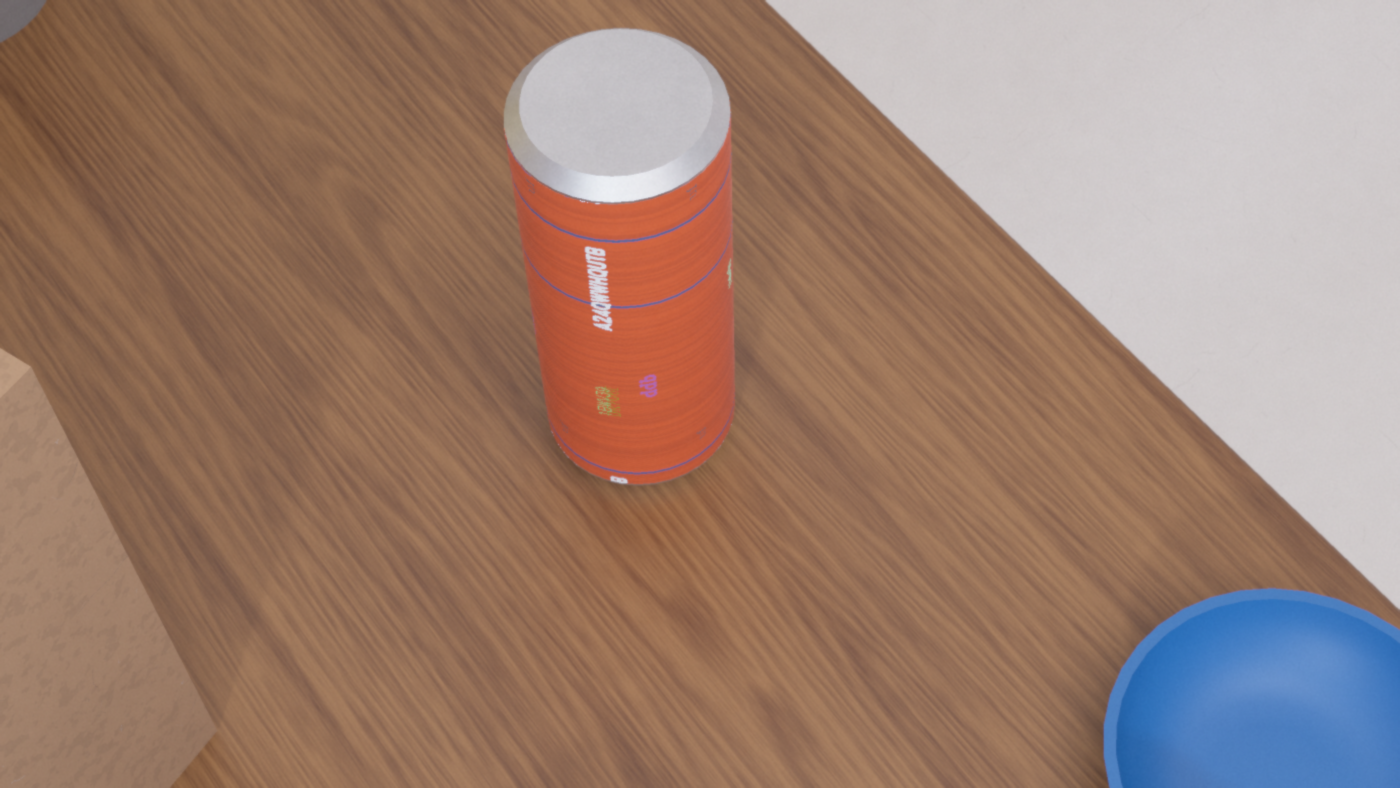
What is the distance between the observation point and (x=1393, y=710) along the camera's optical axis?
539mm

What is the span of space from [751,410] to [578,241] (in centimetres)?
12.3

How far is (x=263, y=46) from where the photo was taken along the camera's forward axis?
0.685 metres

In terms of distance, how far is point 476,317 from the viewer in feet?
2.048

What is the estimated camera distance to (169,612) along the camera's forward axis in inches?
22.56

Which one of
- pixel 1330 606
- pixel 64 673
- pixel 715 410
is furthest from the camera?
pixel 715 410

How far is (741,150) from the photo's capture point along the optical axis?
65.7cm

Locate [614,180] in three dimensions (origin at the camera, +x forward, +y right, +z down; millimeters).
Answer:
(481, -19, -48)

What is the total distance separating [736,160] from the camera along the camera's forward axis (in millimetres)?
655

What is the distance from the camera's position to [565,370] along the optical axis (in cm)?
55.0

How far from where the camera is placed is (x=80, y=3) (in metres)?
0.697

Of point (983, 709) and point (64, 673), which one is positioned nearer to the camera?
point (64, 673)

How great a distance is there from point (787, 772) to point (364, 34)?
0.288m

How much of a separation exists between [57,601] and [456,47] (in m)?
0.280

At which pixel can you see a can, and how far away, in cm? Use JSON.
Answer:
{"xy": [628, 249], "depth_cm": 49.7}

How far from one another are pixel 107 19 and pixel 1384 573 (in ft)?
3.790

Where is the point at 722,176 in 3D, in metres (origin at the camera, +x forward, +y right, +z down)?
(0.500, 0.005, -0.051)

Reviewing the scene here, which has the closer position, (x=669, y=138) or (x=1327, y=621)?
(x=669, y=138)
